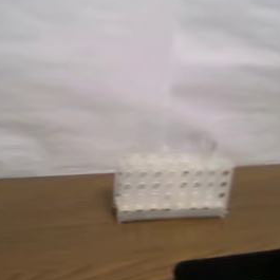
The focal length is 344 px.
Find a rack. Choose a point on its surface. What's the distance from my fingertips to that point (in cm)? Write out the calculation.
Where the fingertips would meet: at (123, 254), depth ~ 9.6 cm
Rack: at (172, 187), depth ~ 52.7 cm
Ahead = object depth - fingertip depth = 52.7 - 9.6 = 43.1 cm
Right of the fingertips ~ 7.7 cm
Down from the fingertips ~ 5.6 cm
Straight-line distance = sqrt(ahead**2 + right**2 + down**2) = sqrt(43.1**2 + 7.7**2 + 5.6**2) = 44.1 cm
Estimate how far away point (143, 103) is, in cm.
66.3
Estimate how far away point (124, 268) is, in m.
0.427
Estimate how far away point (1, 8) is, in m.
0.548
